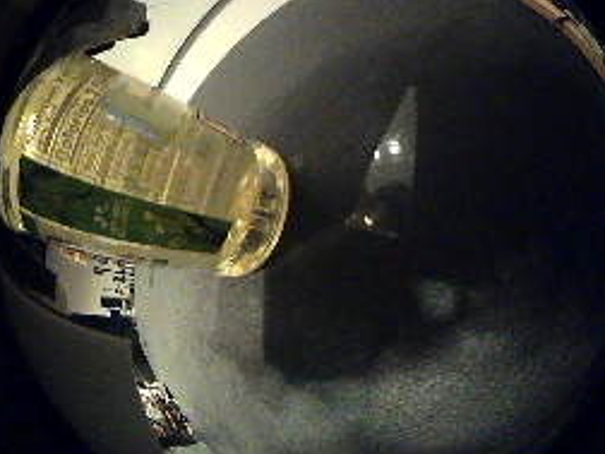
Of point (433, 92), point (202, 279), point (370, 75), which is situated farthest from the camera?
point (202, 279)

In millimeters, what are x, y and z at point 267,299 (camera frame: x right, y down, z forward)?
(-18, 36, 89)

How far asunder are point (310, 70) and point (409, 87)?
0.082m

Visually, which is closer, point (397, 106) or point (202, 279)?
point (397, 106)

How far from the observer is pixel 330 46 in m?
0.100

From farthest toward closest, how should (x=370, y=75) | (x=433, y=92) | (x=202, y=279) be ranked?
(x=202, y=279) > (x=370, y=75) > (x=433, y=92)

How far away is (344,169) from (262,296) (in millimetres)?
74

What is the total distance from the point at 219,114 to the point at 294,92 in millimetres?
147

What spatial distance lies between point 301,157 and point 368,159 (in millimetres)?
38

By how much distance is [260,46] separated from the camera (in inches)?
8.13

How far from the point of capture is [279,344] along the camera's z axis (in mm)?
81

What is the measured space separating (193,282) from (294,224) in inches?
4.63

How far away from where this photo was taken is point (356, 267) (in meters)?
0.066

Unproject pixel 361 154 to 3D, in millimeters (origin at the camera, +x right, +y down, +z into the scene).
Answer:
(25, -30, 71)

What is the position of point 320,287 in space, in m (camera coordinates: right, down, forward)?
(0.007, 0.025, 0.074)

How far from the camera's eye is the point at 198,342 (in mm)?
126

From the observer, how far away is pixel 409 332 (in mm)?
50

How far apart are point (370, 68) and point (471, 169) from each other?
0.078m

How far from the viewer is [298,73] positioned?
4.49 inches

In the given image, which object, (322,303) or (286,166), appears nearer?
(322,303)

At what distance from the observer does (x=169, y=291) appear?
0.589ft

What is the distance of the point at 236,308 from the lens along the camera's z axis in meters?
0.103

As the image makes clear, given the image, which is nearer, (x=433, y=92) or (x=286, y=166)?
(x=433, y=92)
